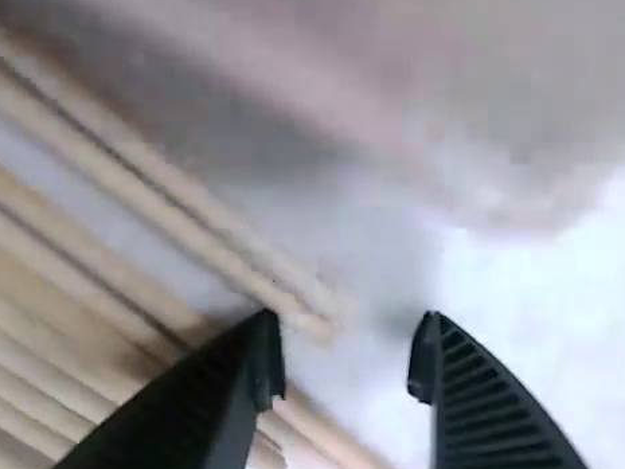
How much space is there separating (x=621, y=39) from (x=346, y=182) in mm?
56

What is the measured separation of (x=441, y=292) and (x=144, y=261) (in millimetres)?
60

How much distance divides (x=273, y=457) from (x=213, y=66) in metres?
0.086

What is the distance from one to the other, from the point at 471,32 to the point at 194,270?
67mm

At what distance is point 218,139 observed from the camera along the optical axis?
0.364ft

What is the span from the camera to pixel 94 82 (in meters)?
0.106

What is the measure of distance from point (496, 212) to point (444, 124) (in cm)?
2.1

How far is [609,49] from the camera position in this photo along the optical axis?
112mm

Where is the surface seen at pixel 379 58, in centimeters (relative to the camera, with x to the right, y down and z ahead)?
(1.2, -3.1, 10.9)

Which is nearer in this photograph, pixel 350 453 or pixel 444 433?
pixel 444 433

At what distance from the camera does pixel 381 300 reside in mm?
125

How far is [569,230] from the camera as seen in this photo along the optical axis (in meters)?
0.123

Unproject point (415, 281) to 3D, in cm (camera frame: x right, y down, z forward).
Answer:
(2.1, 1.0, 12.4)

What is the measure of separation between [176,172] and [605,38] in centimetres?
8.1

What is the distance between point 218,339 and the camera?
114mm

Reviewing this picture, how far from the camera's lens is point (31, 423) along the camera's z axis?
0.123 meters

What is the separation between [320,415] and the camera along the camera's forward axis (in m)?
0.133

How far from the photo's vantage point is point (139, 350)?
0.121m

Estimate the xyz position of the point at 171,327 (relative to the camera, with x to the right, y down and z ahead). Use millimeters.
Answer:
(-28, 19, 120)
